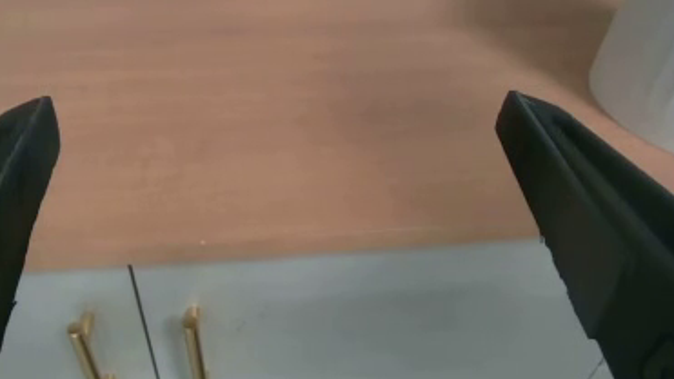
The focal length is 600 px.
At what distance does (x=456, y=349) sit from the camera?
536 millimetres

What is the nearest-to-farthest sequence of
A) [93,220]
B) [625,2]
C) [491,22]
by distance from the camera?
[93,220] → [625,2] → [491,22]

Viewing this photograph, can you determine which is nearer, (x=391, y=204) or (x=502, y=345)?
(x=391, y=204)

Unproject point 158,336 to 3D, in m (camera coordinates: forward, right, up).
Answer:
(0.439, -0.135, -0.111)

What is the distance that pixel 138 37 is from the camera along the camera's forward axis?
529 mm

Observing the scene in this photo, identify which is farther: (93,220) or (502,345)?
(502,345)

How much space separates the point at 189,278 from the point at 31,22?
34.2 centimetres

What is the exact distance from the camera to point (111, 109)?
1.476 ft

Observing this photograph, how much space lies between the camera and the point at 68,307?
384 millimetres

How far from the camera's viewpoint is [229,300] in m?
0.41

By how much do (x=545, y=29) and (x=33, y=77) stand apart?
47.7 centimetres

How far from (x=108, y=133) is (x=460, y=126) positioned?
0.27m

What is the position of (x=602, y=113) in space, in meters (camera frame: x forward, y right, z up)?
(0.492, 0.203, 0.061)

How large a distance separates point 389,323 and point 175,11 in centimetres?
35.8

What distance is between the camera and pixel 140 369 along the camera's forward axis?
479 mm

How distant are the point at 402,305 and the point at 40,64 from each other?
0.37 meters

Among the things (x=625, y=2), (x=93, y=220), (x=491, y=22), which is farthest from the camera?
(x=491, y=22)

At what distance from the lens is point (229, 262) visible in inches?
14.58

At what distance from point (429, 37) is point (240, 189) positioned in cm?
26.4

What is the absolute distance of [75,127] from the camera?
1.410 ft

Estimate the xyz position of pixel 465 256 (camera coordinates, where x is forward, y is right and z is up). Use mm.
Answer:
(408, 82, -43)

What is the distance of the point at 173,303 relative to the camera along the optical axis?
1.322ft
